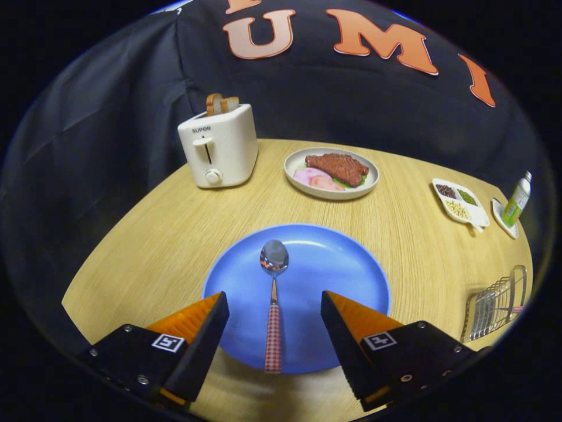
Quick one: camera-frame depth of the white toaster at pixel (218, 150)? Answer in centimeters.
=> 32
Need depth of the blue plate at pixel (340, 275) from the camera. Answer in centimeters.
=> 22
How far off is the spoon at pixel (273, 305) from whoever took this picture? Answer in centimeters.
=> 17
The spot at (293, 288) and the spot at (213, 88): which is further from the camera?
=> spot at (213, 88)
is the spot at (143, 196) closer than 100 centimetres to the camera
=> yep
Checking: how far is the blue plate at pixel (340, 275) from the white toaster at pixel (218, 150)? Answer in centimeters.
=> 31
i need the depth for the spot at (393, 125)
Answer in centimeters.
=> 51
